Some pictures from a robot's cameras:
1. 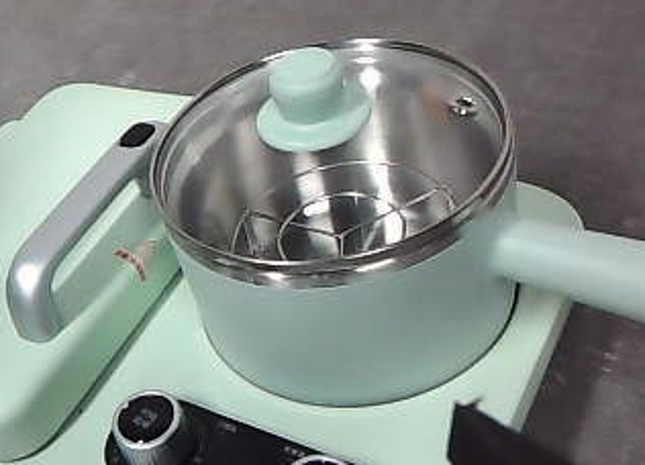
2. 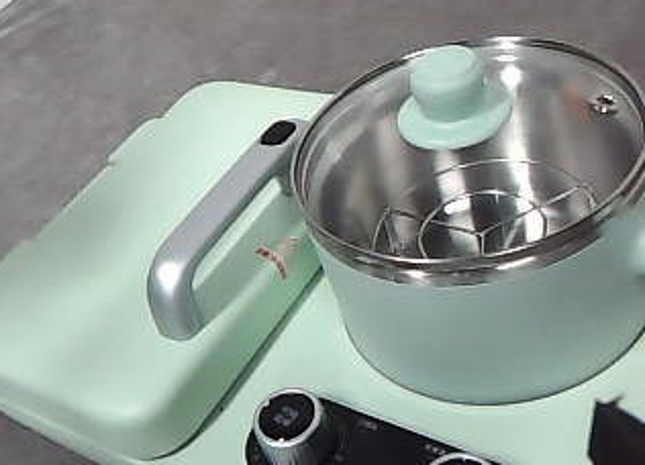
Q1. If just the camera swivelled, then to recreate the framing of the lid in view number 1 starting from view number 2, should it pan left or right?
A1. right

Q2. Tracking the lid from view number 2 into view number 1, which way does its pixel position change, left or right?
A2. left

